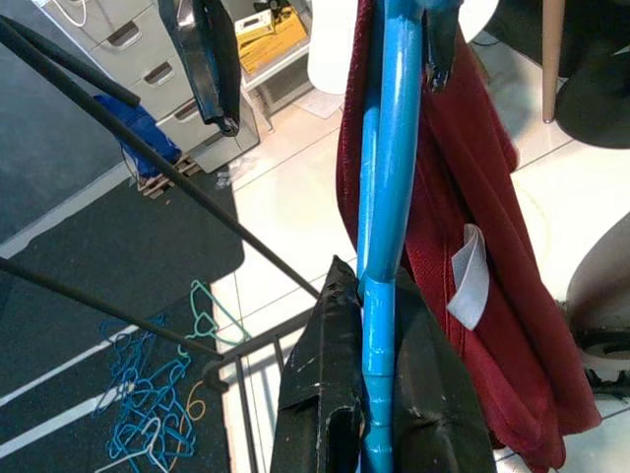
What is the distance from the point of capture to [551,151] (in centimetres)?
99.7

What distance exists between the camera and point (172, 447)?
3.309 feet

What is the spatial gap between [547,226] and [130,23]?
1.397 metres

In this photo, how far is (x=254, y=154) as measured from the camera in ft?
5.288

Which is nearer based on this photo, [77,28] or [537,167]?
[537,167]

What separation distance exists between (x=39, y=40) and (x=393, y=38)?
51.0 cm

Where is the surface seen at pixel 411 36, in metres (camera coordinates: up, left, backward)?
(0.036, -0.017, -0.073)

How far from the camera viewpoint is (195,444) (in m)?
0.989

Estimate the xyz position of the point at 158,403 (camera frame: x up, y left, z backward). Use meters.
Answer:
(-0.464, 0.436, -1.096)

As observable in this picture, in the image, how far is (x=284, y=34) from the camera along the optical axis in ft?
5.124

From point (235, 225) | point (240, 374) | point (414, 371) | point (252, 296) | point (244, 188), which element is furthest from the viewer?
point (244, 188)

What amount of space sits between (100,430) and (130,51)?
120.9 cm

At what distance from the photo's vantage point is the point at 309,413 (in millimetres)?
64

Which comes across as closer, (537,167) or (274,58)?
(537,167)

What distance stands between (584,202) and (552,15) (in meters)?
0.445

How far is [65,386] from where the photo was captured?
1.306m

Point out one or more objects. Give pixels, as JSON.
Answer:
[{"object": "small white label", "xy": [471, 277]}]

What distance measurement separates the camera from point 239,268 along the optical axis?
1265mm
